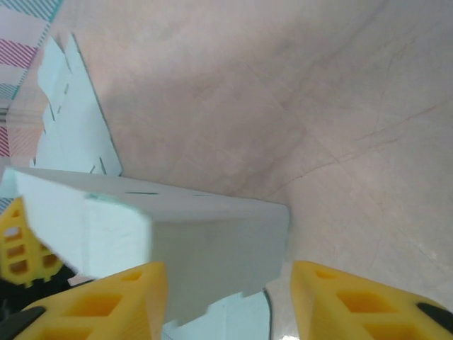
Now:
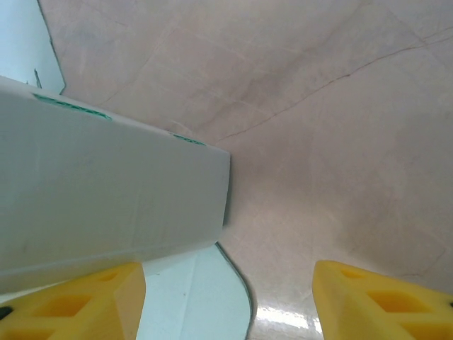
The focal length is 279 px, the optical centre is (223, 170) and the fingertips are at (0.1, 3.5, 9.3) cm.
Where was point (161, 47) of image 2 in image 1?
[189, 149]
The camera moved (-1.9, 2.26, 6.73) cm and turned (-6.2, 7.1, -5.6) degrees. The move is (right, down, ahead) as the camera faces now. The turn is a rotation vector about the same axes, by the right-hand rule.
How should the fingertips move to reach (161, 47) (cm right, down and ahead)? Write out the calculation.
Match in image 1: (189, 149)
Lens distortion: small
With the camera's turn undone = (189, 149) rotated by (6.2, -7.1, 5.6) degrees = (156, 112)
Parallax in y = 112 − 47 = 65 px
Pixels from centre = 112 − 170 = -58 px
Depth = (focal length × move down − pixels from centre × move ahead) ÷ parallax = (279 × 2.26 − (-58) × 6.73) ÷ 65 = (630.54 − (-390.34)) ÷ 65 = 1020.88 ÷ 65 = 15.7 cm
Right of the camera = (x − centre x) × depth ÷ focal length = (161 − 223) × 15.7 ÷ 279 = -3.5 cm
Down from the camera = (y − centre y) × depth ÷ focal length = (47 − 170) × 15.7 ÷ 279 = -6.9 cm
From the fingertips = (right, down, depth) − fingertips = (-3.5, -6.9, 15.7) − (0.1, 3.5, 9.3) = (-3.6, -10.4, 6.4) cm
If I closed now, would that point be between the fingertips? no
